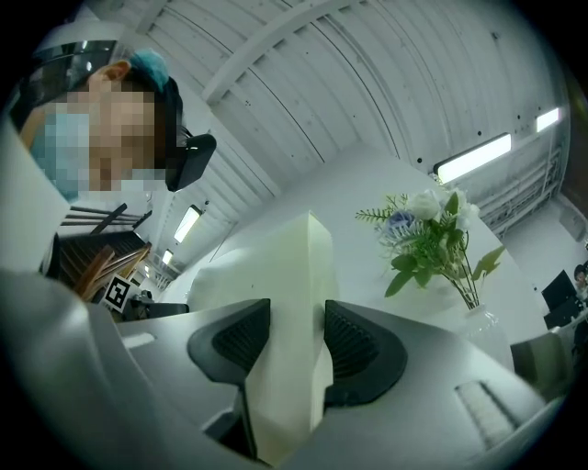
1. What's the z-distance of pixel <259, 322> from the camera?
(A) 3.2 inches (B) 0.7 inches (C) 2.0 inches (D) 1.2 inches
(A) 3.2 inches
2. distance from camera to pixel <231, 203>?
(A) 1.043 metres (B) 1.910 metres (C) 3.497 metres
(B) 1.910 metres
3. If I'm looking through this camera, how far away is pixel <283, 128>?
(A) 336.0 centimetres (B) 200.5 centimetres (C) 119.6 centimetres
(C) 119.6 centimetres
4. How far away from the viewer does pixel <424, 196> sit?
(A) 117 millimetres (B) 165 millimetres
(A) 117 millimetres
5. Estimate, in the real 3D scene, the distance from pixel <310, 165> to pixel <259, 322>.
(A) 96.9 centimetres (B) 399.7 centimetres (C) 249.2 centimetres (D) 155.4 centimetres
(D) 155.4 centimetres
